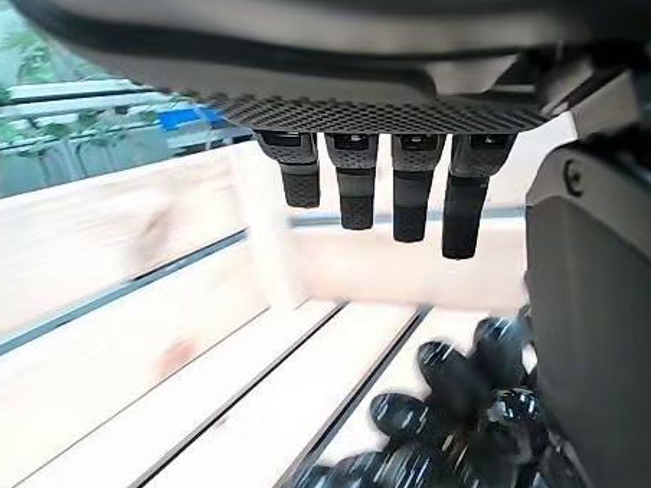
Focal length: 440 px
How distant is point (118, 252) from point (151, 81), in inches? Round it. Leave out the unit.
10
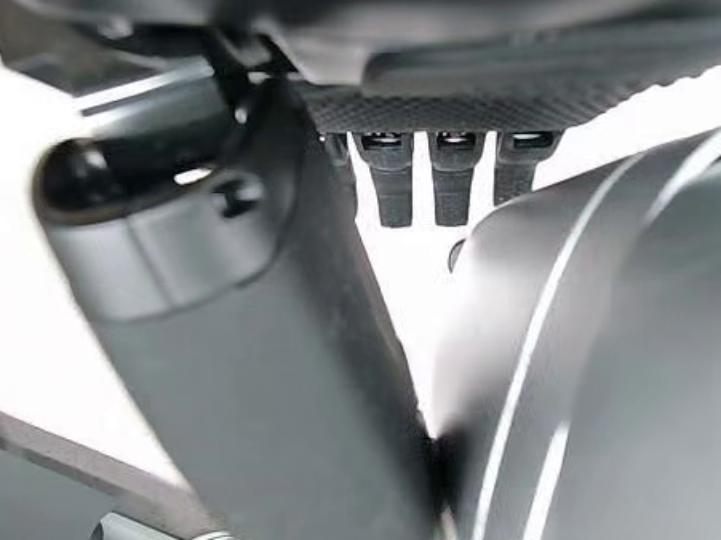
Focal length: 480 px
How distant is point (470, 278) from point (74, 334), in inches? Round it. Leave out the unit.
28
